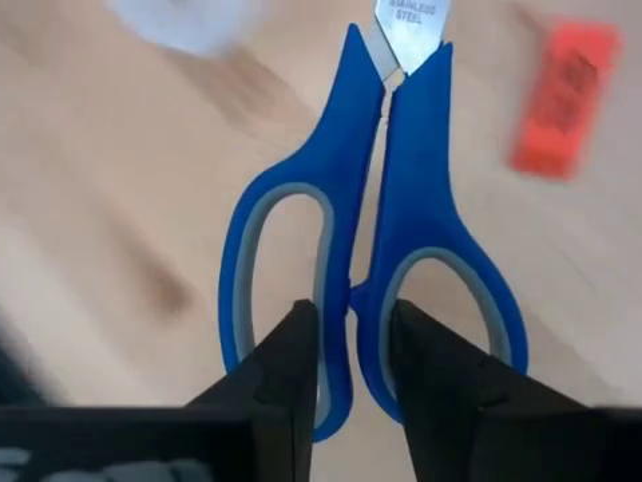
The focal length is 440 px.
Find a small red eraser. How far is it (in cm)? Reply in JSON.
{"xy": [583, 44], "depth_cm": 14.2}
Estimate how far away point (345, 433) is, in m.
0.172
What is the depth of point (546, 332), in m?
0.152
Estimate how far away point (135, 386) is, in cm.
19.9
